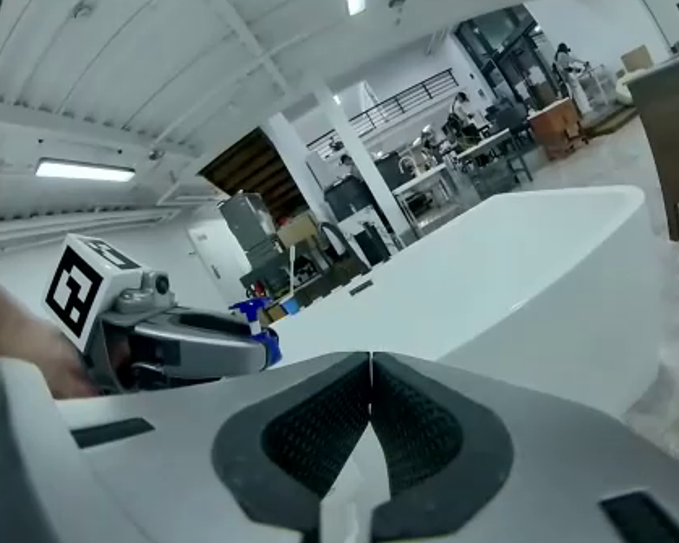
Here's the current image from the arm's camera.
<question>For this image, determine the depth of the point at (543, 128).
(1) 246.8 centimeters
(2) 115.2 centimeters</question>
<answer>(1)</answer>
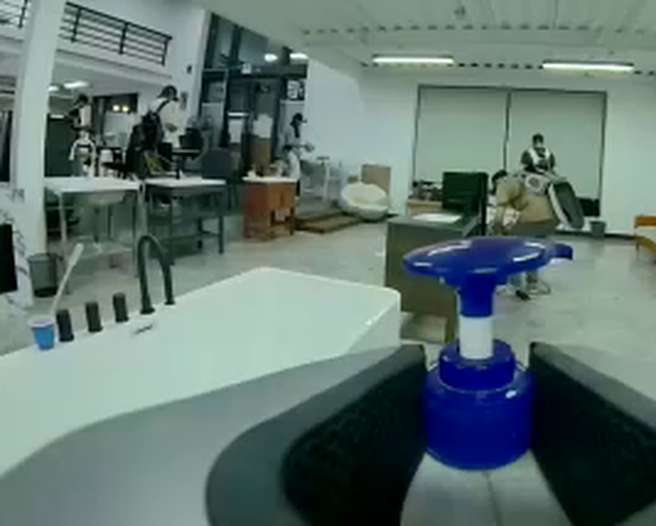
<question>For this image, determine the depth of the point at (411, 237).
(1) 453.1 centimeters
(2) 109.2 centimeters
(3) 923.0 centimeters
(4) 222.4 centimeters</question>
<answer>(4)</answer>
